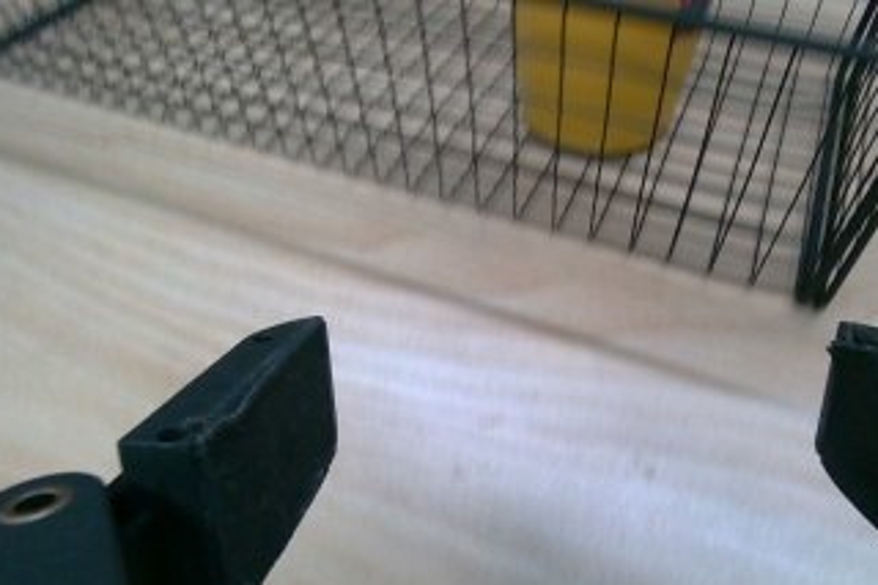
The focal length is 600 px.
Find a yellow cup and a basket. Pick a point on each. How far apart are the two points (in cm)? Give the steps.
Yellow cup: pixel (588, 67), depth ≈ 19.0 cm
Basket: pixel (802, 113), depth ≈ 24.1 cm
Offset across the image ≈ 9.2 cm
Depth offset = 24.1 − 19.0 = 5.1 cm
Straight-line distance = √(offset across the image² + depth offset²) = √(9.2² + 5.1²) = 10.5 cm
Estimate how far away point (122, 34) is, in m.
0.28
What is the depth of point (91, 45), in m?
0.27
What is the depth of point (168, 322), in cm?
18.0
